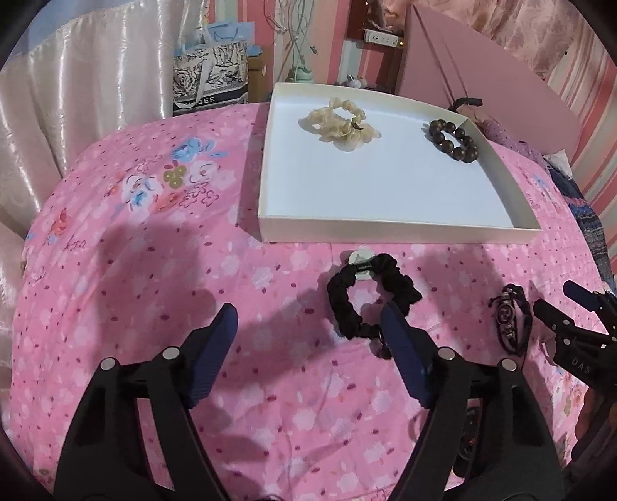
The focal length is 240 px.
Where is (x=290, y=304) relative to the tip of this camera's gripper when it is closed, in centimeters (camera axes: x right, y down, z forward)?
(-1.2, 0.5, 2.9)

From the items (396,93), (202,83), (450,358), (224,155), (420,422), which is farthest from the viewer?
(396,93)

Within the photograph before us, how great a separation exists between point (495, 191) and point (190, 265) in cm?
37.6

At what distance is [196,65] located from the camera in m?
0.43

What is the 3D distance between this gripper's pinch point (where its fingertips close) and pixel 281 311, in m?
0.03

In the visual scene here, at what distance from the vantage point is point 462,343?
0.15 meters

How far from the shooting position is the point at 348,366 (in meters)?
0.14

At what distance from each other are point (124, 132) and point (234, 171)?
9.61 inches

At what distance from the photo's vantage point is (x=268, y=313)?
0.15 m

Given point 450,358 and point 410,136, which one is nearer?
point 450,358

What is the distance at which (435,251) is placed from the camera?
19.3 cm

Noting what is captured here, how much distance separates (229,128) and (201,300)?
200 mm

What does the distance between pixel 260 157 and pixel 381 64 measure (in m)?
1.00

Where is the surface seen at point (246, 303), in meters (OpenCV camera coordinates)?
(-0.042, 0.040, 0.157)

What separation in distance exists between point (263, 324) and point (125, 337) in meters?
0.11

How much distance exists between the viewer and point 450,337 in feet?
0.50

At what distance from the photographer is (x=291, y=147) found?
0.24 metres

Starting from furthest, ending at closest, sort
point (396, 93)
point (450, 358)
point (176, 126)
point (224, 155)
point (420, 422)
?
point (396, 93)
point (176, 126)
point (224, 155)
point (420, 422)
point (450, 358)

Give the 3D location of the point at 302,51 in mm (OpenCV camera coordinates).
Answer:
(-24, -796, 736)

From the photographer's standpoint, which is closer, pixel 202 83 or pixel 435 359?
pixel 435 359

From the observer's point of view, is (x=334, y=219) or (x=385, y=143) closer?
(x=334, y=219)

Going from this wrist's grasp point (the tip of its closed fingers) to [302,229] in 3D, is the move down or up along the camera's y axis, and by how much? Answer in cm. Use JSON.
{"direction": "up", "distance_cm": 4.6}

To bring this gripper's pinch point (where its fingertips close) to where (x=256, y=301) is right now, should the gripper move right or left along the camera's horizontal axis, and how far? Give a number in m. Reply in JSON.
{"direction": "left", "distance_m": 0.035}

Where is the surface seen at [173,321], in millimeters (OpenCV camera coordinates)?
(-94, 53, 141)

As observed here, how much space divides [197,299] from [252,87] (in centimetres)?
75.6

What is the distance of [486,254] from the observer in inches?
7.79

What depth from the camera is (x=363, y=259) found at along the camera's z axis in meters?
0.18
